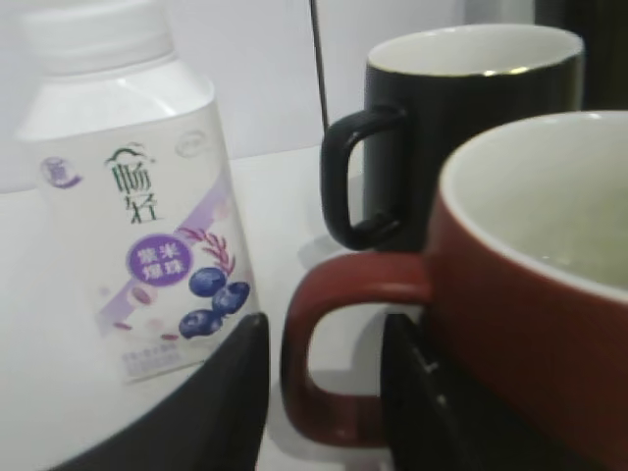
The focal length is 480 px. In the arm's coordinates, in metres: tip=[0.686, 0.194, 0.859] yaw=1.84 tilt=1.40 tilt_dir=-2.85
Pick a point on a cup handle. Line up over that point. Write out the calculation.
Cup handle: at (369, 277)
Going straight down, the gripper lands at: (335, 457)
Error right in the picture ≈ 0.012 m
Error up in the picture ≈ -0.006 m (measured parallel to the ground, though from here the point appears above the landing spot)
Picture right, in the arm's axes = (cos(yaw), sin(yaw)) = (cos(1.84), sin(1.84)) = (-0.266, 0.964)
Picture up, in the arm's axes = (-sin(yaw), cos(yaw)) = (-0.964, -0.266)
Move = error right × picture right + error up × picture up = 0.012 × (-0.266, 0.964) + (-0.006) × (-0.964, -0.266) = (0.003, 0.013) m
Goal = tip + move = (0.686, 0.194) + (0.003, 0.013) = (0.689, 0.207) m
Distance to move = √(0.003² + 0.013²) = 0.013 m
Already lined up (within 0.02 m)? 0.013 < 0.02, so yes
